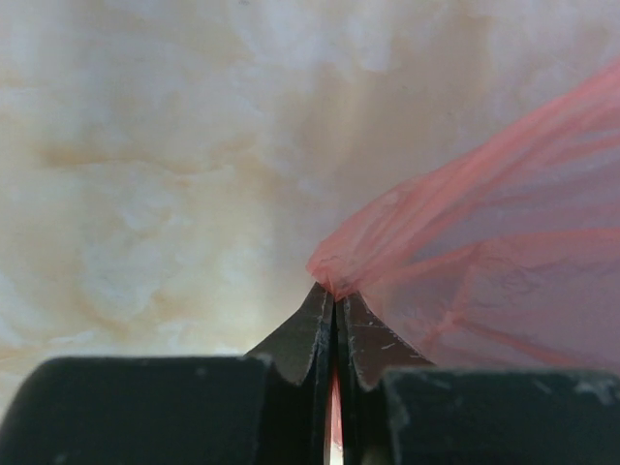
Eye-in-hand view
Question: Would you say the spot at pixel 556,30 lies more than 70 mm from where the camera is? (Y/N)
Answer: Y.

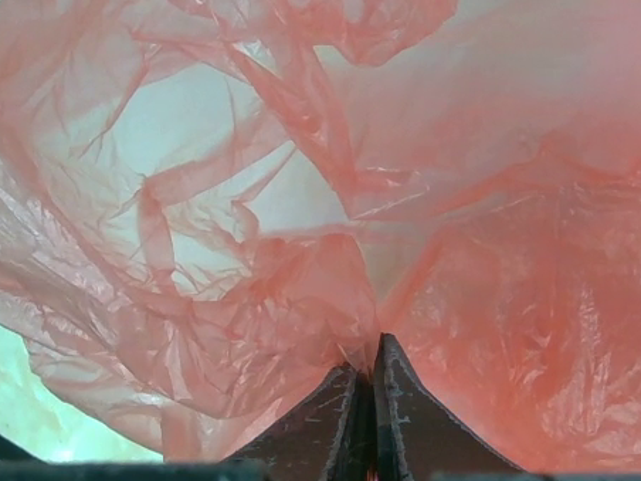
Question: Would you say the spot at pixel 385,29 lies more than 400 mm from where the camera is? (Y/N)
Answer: N.

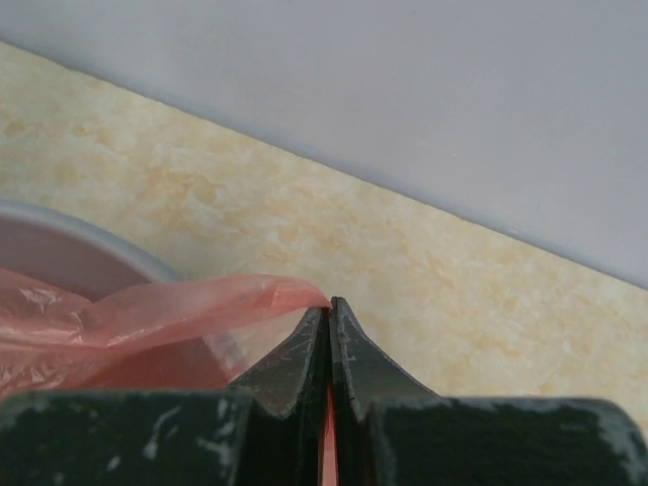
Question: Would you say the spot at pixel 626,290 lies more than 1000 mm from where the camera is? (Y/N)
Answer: N.

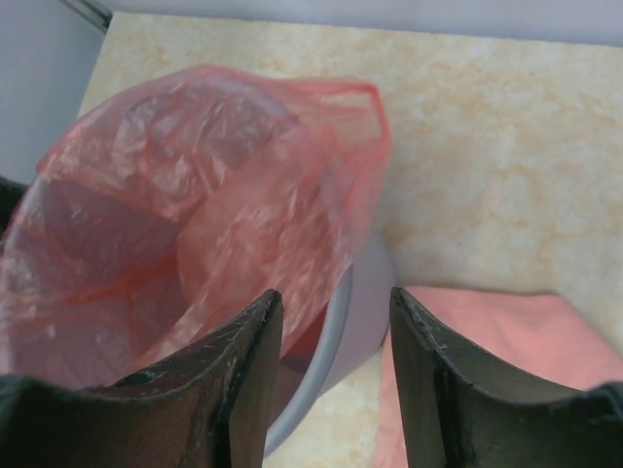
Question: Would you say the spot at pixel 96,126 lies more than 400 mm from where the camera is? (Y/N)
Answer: N.

